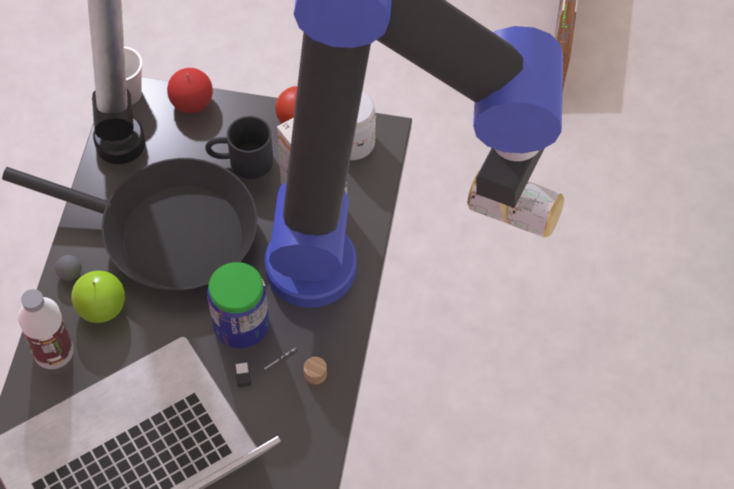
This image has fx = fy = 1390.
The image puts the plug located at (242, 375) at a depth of 2.06m.
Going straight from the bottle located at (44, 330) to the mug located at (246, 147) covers 0.49m.
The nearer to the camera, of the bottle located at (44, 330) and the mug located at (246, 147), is the bottle.
